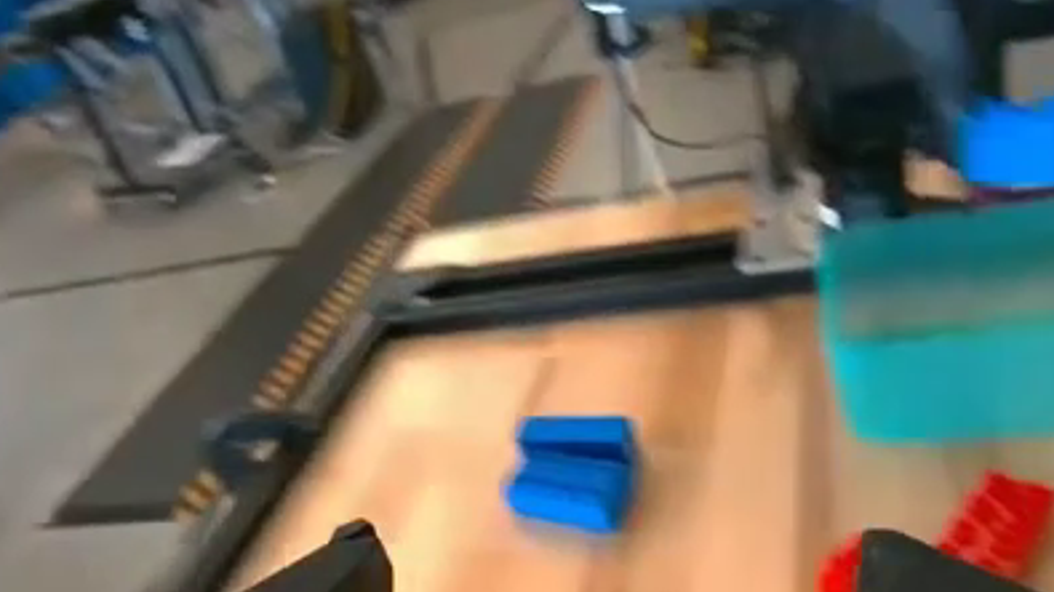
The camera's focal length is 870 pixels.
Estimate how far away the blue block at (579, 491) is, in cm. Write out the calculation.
True size ≈ 6.3 cm
Edges: (514, 477), (628, 502)
Size in pixels = √((628 - 514)² + (502 - 477)²) = 117 px
Distance from the camera = focal length · true size / size in pixels = 870 · 6.3 / 117 = 46.8 cm
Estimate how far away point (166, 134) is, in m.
4.214
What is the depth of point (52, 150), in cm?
530.0
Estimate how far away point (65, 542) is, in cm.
208.4
